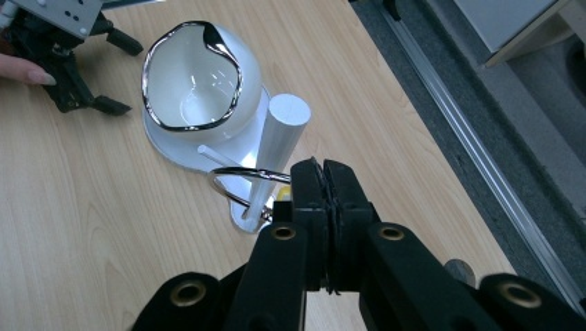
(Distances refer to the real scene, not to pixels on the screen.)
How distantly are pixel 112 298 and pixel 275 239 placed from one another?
1.101 feet

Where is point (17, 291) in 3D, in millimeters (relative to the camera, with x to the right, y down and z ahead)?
(-281, 130, 306)

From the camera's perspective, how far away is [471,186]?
114.9 cm

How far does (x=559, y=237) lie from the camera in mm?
1142

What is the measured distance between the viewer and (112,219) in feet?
1.126

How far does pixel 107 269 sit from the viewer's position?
0.326 m

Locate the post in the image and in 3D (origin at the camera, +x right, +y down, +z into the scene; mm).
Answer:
(279, 141), at (-6, -12, 149)

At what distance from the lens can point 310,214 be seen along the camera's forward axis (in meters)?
0.080

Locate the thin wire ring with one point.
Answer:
[242, 181]

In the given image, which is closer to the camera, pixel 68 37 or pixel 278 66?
pixel 68 37

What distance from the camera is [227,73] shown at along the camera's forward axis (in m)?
0.363

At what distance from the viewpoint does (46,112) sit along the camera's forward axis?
37.0 centimetres

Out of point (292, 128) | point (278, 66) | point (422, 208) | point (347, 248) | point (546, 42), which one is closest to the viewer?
point (347, 248)

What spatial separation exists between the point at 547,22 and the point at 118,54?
152.5 centimetres

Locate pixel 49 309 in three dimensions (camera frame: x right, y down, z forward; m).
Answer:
(-0.249, 0.148, 0.305)

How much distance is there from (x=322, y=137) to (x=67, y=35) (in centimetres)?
31.9

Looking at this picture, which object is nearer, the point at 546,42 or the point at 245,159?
the point at 245,159

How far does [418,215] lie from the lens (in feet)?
1.363

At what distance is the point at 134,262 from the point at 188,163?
0.127 meters
